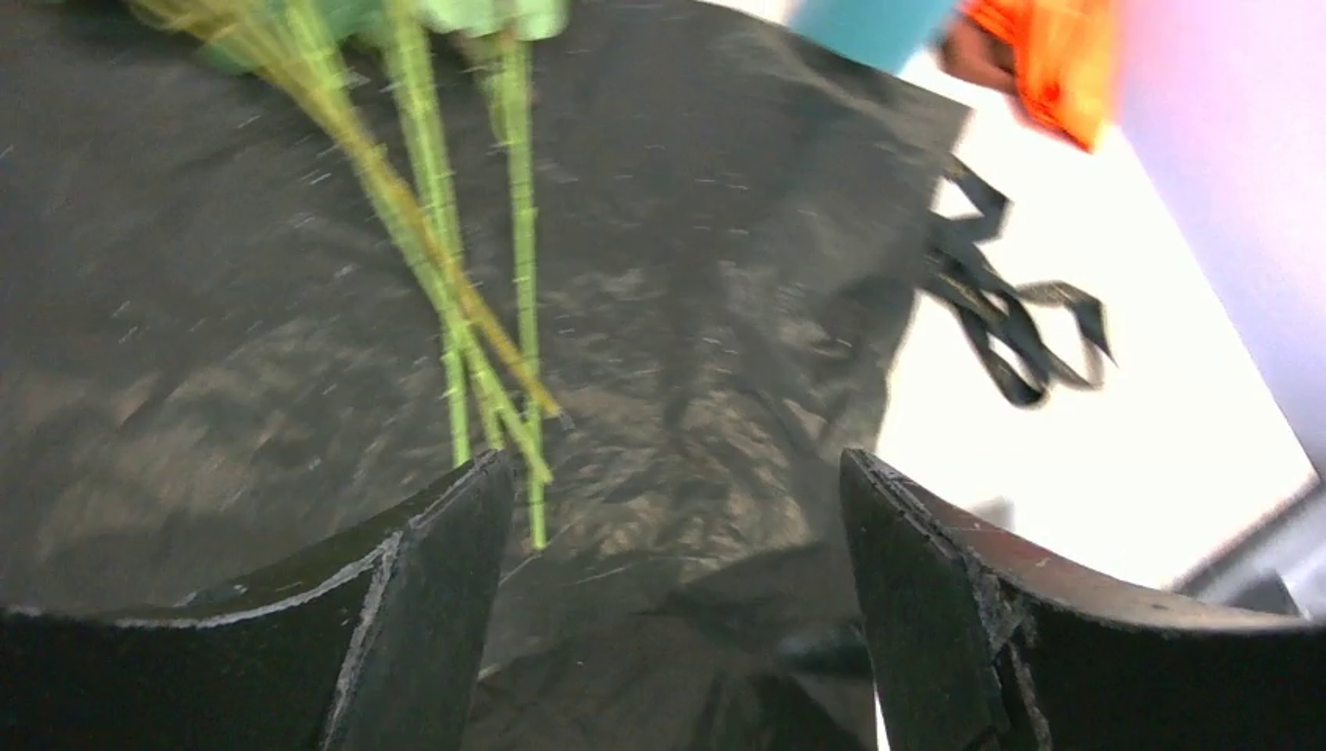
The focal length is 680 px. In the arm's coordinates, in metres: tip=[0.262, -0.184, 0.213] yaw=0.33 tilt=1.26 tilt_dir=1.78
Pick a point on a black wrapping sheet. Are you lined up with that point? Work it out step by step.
Black wrapping sheet: at (222, 407)
Where the gripper would land if it went straight down: (530, 557)
Gap right in the picture ≈ -0.142 m
Gap up in the picture ≈ 0.059 m
Picture right, in the arm's axes = (cos(yaw), sin(yaw)) = (cos(0.33), sin(0.33)) = (0.946, 0.324)
Picture up, in the arm's axes = (-sin(yaw), cos(yaw)) = (-0.324, 0.946)
Move = gap right × picture right + gap up × picture up = -0.142 × (0.946, 0.324) + 0.059 × (-0.324, 0.946) = (-0.153, 0.010) m
Target = tip + move = (0.262, -0.184) + (-0.153, 0.010) = (0.109, -0.174) m
Distance to move = √((-0.153)² + 0.010²) = 0.153 m
Lined up (within 0.02 m)? 0.153 ≥ 0.02, so no
